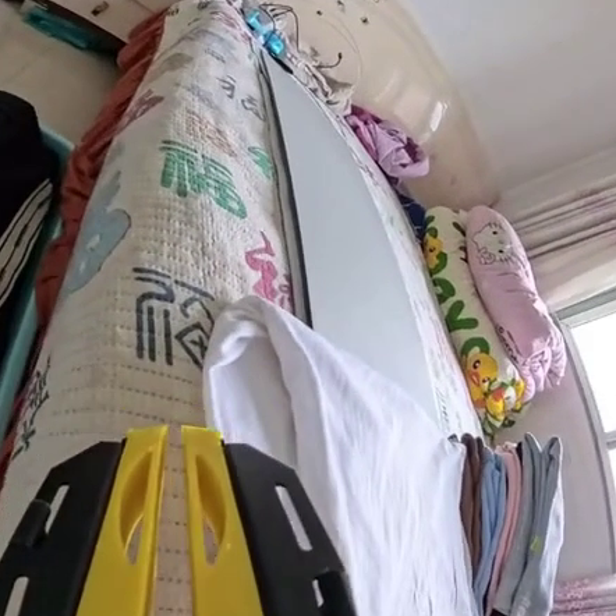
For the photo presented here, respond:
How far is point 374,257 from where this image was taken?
32.18 inches

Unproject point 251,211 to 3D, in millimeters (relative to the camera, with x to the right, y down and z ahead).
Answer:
(-57, -106, 432)

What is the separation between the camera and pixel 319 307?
427 mm

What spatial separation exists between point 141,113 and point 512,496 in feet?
3.178

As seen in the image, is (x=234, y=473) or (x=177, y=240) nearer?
(x=234, y=473)

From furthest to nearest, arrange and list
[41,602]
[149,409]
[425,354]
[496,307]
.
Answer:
1. [496,307]
2. [425,354]
3. [149,409]
4. [41,602]

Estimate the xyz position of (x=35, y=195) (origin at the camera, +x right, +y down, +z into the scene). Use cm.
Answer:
(-35.4, -18.1, 45.5)

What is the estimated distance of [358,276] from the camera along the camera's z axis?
63.9 cm

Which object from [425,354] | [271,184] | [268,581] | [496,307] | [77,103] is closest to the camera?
[268,581]

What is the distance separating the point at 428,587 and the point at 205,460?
0.445 metres

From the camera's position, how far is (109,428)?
7.16 inches

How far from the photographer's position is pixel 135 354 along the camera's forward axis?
0.218 meters

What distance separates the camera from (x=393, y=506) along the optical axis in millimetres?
336

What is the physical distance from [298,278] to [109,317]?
0.782ft

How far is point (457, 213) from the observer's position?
7.096ft

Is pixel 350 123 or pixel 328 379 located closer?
pixel 328 379

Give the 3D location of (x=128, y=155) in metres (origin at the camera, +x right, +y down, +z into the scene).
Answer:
(-0.178, -0.176, 0.391)

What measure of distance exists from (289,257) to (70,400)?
1.024ft

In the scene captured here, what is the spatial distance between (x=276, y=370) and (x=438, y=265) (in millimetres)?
1790

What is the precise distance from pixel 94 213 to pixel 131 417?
23.8 cm

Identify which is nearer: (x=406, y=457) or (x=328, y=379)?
(x=328, y=379)

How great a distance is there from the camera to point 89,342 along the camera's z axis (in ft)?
0.708

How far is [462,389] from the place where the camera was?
1.396m
